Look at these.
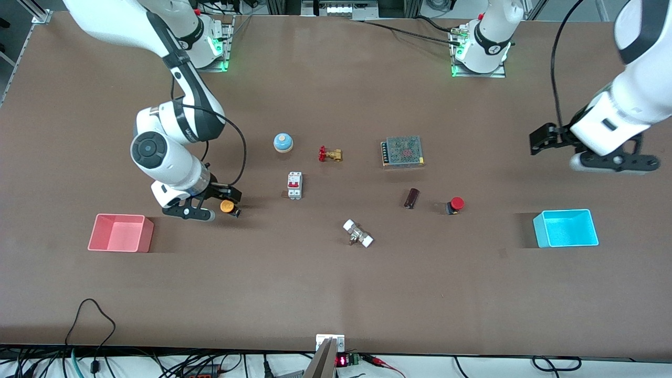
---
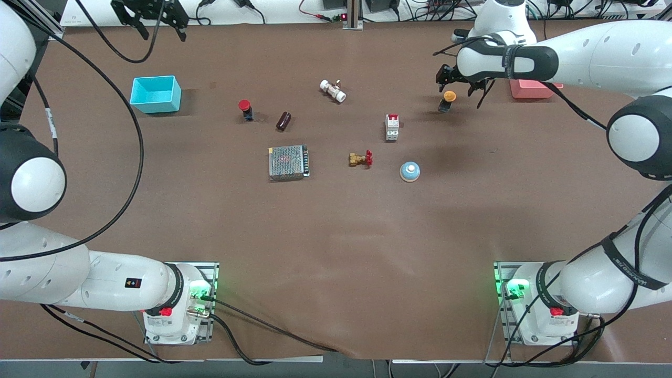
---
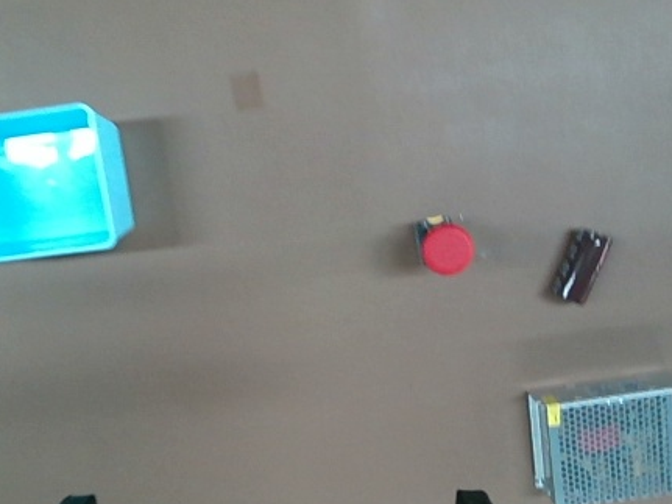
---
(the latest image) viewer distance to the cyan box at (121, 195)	49.5 cm
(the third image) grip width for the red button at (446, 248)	4.0 cm
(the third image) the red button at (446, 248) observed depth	44.9 cm
